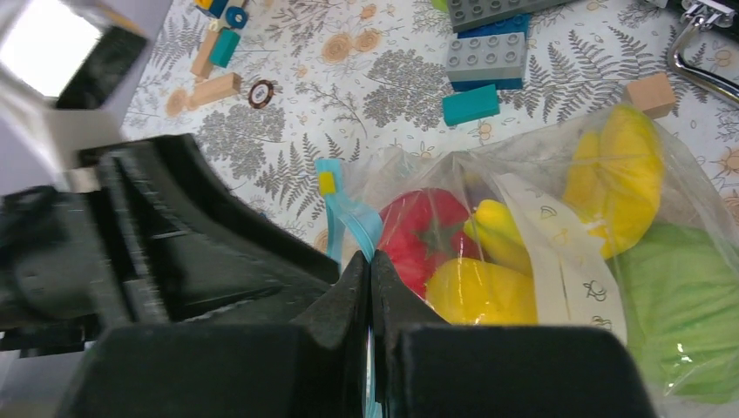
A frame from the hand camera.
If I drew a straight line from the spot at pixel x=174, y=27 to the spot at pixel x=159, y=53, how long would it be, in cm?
5.0
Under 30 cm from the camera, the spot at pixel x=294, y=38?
No
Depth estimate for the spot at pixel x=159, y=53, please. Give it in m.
0.611
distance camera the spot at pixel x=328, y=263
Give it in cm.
21.9
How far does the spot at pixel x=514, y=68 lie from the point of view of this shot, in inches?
12.2
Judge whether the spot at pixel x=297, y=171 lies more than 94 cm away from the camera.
No
